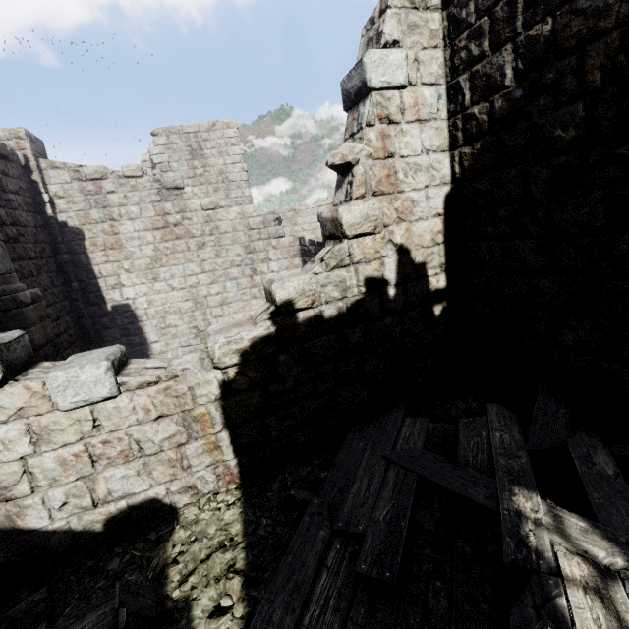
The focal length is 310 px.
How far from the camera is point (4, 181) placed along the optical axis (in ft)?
28.9

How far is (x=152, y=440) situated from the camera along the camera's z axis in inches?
165

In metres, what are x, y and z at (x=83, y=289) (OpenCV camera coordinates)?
(-8.42, -0.91, 11.45)

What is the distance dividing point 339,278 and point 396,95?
9.08 feet

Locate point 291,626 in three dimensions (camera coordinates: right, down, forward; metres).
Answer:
(-0.19, 2.62, 2.64)

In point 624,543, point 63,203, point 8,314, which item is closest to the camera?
point 624,543

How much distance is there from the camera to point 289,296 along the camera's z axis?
4.46 metres

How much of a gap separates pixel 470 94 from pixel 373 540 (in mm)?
5763

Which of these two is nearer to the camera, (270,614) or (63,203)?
(270,614)

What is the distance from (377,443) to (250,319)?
104 inches

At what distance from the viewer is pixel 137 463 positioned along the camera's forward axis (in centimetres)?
417

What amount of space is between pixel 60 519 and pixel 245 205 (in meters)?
15.7

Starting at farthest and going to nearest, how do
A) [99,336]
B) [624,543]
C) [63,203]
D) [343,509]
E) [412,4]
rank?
[99,336] → [63,203] → [412,4] → [343,509] → [624,543]

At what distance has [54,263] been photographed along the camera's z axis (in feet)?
34.6

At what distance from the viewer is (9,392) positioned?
358cm

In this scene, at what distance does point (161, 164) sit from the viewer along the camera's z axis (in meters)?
15.9

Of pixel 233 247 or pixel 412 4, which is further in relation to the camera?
pixel 233 247

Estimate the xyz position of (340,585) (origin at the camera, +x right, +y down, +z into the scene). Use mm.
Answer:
(238, 2477, 2877)

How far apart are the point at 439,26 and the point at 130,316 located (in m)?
12.4

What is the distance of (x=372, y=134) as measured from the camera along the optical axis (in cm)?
454

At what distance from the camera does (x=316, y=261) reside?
4.87m

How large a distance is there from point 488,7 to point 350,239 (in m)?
3.30

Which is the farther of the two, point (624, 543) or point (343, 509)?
point (343, 509)
